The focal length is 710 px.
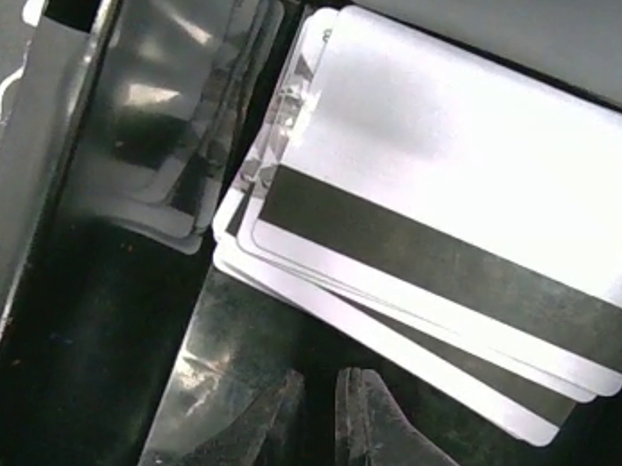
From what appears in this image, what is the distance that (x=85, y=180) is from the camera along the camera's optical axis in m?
0.10

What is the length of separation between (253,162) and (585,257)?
74mm

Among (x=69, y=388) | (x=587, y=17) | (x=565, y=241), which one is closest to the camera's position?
(x=587, y=17)

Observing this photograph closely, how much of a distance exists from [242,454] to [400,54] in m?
0.09

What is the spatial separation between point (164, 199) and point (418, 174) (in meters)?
0.05

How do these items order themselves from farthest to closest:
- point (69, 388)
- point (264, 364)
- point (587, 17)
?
point (264, 364), point (69, 388), point (587, 17)

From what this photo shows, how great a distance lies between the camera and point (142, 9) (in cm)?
9.8

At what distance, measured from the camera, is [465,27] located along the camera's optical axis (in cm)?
13.4

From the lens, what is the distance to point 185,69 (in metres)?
0.12

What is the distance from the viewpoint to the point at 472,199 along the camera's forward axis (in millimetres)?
148

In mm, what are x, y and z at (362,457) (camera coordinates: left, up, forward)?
(-7, -30, 92)

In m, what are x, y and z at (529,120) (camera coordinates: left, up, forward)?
(-0.045, 0.023, 0.145)

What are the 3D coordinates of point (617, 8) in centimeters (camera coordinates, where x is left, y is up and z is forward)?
(-4.1, 3.0, 9.4)

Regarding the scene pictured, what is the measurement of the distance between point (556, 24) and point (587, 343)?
68mm

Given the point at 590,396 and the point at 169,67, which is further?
the point at 590,396

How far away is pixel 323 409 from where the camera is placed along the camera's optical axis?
0.17 meters

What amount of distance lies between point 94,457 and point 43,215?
7.5 centimetres

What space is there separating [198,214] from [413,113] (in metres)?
0.05

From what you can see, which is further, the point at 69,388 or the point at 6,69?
the point at 6,69

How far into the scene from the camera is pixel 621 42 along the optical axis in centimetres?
10.6

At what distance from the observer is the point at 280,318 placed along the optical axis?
16.9cm

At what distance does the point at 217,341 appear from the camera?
0.17 m

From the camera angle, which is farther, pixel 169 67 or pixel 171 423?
pixel 171 423
